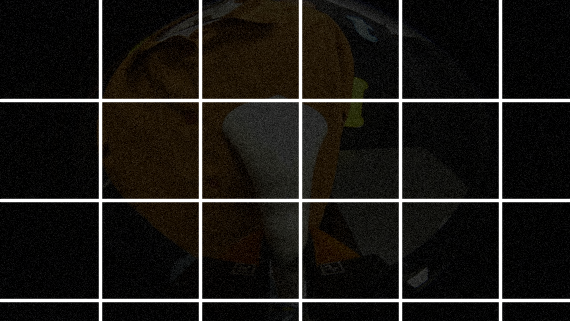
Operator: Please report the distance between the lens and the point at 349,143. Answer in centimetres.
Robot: Maybe 76.5 centimetres.
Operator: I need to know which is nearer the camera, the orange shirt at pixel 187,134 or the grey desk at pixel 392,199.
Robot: The orange shirt is in front.
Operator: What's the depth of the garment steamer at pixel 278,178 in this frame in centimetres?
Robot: The camera is 10.6 centimetres from the garment steamer at pixel 278,178.
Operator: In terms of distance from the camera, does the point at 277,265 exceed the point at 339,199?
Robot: no
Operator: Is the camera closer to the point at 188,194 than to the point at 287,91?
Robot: no
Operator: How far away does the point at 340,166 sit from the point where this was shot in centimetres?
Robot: The camera is 29.0 centimetres from the point at 340,166.
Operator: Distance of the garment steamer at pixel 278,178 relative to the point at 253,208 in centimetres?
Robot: Straight line: 11.5 centimetres.
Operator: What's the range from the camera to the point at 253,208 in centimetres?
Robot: Roughly 19.5 centimetres from the viewpoint.
